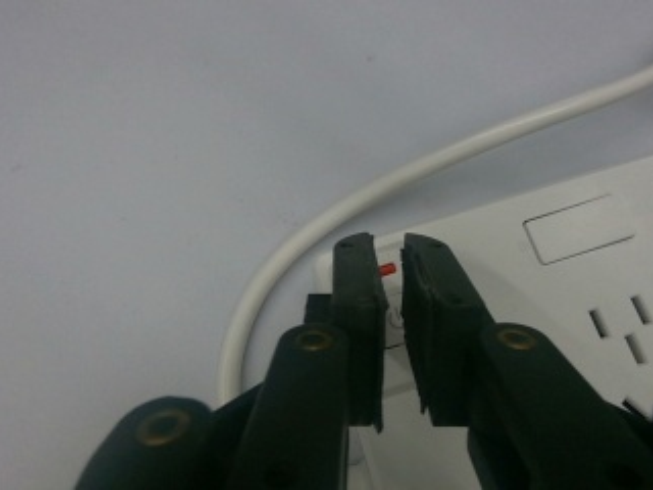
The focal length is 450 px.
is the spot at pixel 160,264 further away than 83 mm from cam Yes
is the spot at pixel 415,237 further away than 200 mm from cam No
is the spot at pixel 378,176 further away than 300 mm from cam No
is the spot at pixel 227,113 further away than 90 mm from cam Yes
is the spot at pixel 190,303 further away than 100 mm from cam Yes
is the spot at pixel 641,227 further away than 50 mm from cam Yes
